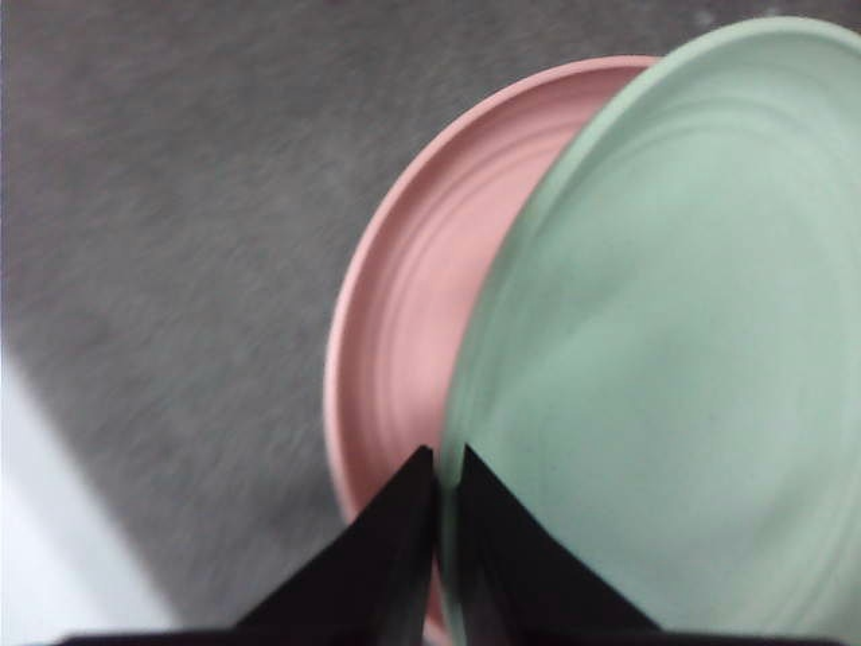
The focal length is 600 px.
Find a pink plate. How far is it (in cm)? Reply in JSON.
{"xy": [432, 238], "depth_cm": 19.5}
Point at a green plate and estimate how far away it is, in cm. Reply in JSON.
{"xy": [655, 386], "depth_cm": 12.6}
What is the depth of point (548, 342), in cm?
11.3
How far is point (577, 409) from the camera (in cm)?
11.9
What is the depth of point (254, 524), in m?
0.200
